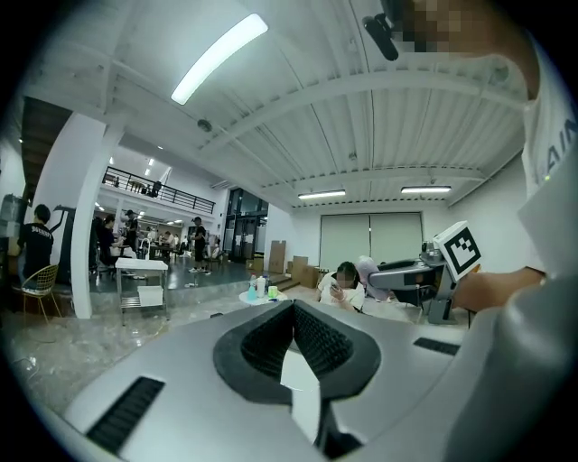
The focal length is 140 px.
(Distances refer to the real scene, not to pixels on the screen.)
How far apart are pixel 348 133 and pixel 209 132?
7.040ft

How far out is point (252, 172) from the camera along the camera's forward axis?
2.99m

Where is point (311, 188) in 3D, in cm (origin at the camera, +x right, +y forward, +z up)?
(54.3, 355.6, 119.7)

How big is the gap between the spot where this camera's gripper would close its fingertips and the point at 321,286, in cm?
147.6

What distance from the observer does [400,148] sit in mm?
1672

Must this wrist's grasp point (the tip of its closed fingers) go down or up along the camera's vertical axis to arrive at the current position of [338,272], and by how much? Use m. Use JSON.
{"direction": "down", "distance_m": 0.346}

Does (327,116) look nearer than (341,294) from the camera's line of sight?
No

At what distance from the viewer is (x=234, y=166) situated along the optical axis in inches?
106.85

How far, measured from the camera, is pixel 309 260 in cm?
478.1

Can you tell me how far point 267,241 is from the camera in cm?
542.0

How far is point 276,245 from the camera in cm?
516.1

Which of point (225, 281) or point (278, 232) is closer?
point (225, 281)

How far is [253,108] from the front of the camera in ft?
4.48

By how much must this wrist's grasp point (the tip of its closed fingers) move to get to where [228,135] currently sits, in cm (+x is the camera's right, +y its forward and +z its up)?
(-91.2, 151.0, 144.6)

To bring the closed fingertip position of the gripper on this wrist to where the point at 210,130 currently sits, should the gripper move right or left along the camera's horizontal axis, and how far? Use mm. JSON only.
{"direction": "left", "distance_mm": 980}

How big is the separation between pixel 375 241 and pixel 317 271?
212.7 centimetres

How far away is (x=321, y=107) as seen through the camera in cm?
131.0

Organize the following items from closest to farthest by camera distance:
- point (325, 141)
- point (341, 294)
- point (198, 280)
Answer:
point (341, 294) → point (325, 141) → point (198, 280)

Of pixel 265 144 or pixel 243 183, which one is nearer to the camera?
pixel 265 144

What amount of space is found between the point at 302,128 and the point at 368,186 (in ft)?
7.64

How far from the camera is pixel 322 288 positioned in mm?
1398

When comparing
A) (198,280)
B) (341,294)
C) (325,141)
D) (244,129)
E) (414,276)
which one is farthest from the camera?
(198,280)

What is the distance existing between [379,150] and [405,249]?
3311 millimetres

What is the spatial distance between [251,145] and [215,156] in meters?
0.84

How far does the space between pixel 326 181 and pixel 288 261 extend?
321.4 centimetres

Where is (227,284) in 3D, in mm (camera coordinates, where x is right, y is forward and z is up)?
(-1414, 2758, -1163)

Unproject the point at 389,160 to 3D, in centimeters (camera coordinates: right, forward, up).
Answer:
(181.5, 201.8, 133.4)
